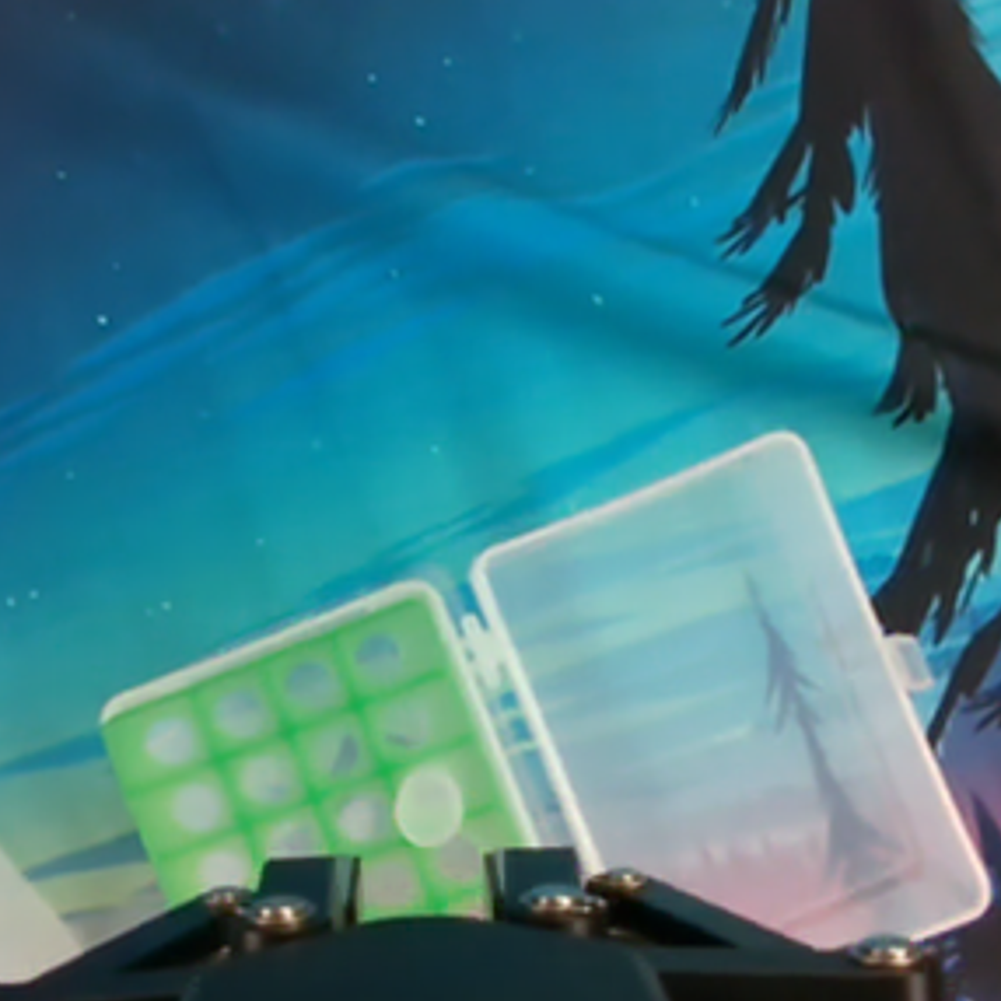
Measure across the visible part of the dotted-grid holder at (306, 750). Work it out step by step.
True size ≈ 8.5 cm
Edges: (153, 860), (483, 731)
Size in pixels = √((483 - 153)² + (860 - 731)²) = 354 px
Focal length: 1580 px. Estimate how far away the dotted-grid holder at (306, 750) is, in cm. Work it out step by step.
Distance from the camera = focal length × true size / size in pixels = 1580 × 8.5 / 354 = 37.9 cm
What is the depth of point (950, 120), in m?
0.493
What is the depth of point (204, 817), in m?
0.376
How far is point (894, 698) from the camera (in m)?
0.494
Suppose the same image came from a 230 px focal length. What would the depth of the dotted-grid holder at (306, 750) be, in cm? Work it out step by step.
Distance from the camera = focal length × true size / size in pixels = 230 × 8.5 / 354 = 5.5 cm
